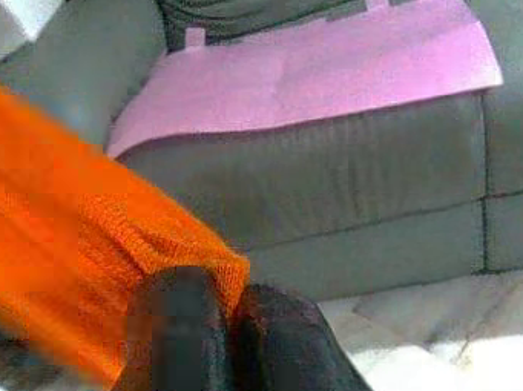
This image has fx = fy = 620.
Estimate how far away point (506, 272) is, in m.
1.022
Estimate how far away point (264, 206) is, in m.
0.897
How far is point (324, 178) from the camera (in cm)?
85.8
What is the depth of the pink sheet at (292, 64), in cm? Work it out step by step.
Actual size: about 50.2 cm
Edges: (136, 96), (481, 27)
Apparent size = sqrt((481 - 136)^2 + (96 - 27)^2) = 352 px
Depth = focal length * actual size / apparent size = 620 * 50.2 / 352 = 88.4 cm
